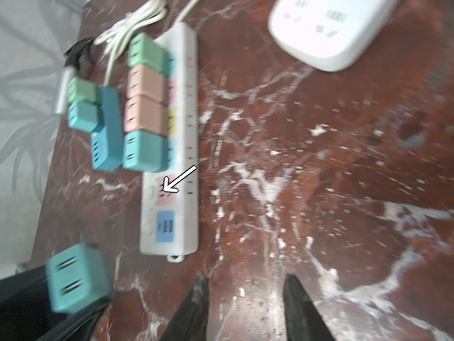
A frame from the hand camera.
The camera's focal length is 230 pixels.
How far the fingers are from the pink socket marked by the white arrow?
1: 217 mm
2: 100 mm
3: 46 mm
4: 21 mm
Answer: 1
